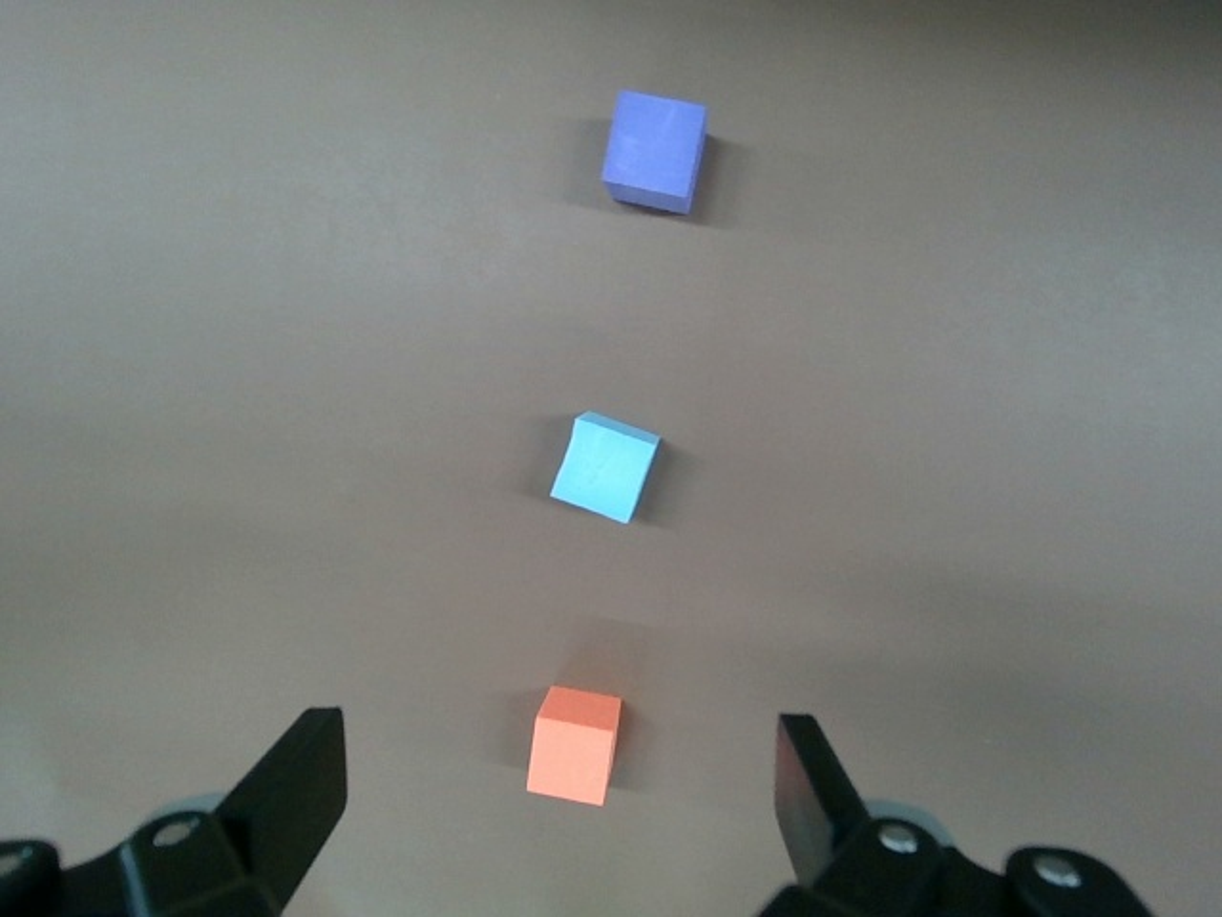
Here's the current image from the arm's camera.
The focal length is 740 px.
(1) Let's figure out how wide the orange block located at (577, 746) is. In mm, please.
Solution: 66
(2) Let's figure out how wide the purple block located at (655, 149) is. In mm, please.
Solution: 63
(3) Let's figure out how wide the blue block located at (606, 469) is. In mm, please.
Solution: 60
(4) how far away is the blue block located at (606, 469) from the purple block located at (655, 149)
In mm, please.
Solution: 220
